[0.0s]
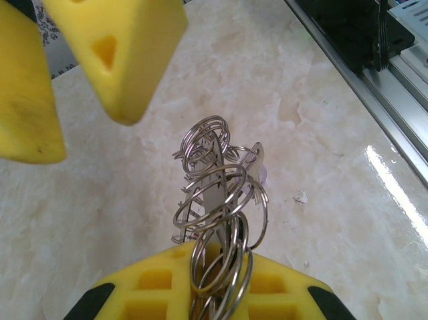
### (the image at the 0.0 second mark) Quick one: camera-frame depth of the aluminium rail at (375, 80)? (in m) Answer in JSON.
{"answer_m": 0.297}

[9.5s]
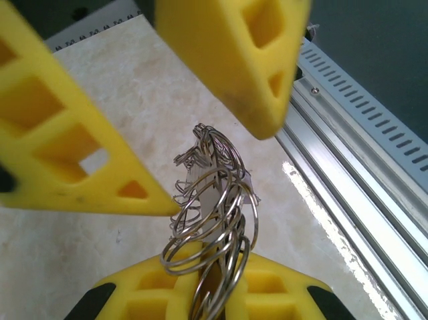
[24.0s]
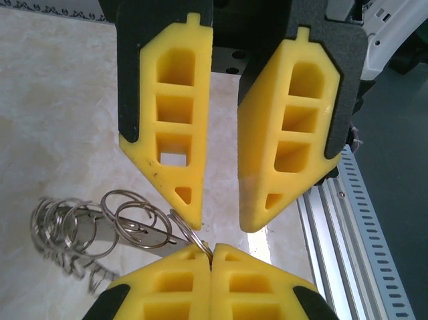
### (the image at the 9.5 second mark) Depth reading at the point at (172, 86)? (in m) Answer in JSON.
{"answer_m": 0.404}

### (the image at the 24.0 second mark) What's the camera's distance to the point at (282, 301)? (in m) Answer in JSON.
{"answer_m": 0.058}

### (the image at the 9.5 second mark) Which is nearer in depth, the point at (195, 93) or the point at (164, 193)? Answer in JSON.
{"answer": "point at (164, 193)"}

